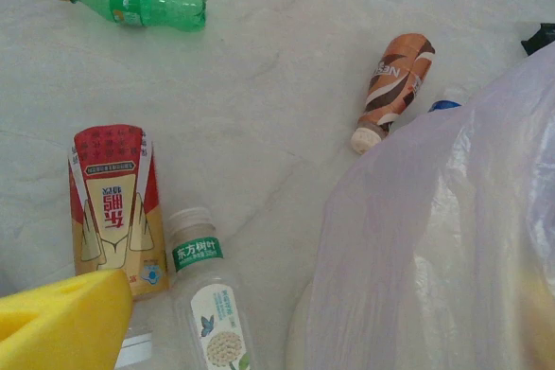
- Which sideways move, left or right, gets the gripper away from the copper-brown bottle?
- Left
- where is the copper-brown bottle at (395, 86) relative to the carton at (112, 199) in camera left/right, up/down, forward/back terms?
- Right 254 mm, up 109 mm and forward 141 mm
